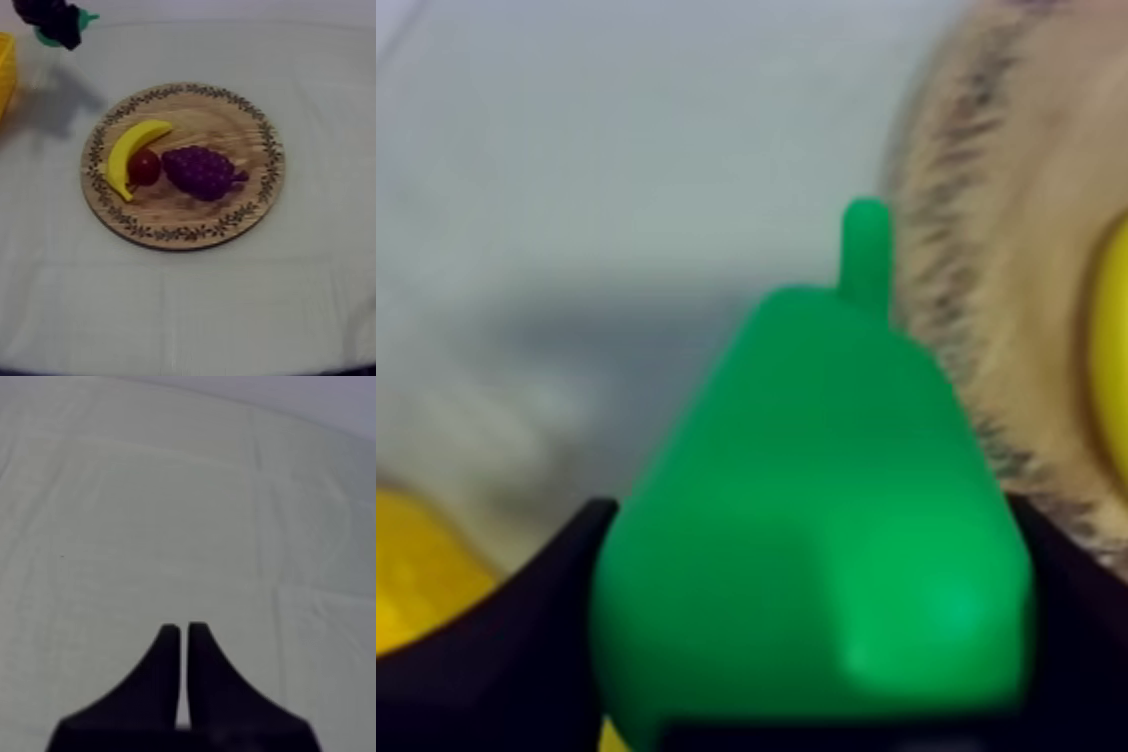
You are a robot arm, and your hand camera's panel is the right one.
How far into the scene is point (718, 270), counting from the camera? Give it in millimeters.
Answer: Roughly 330 millimeters.
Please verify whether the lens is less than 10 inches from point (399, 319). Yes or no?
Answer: no
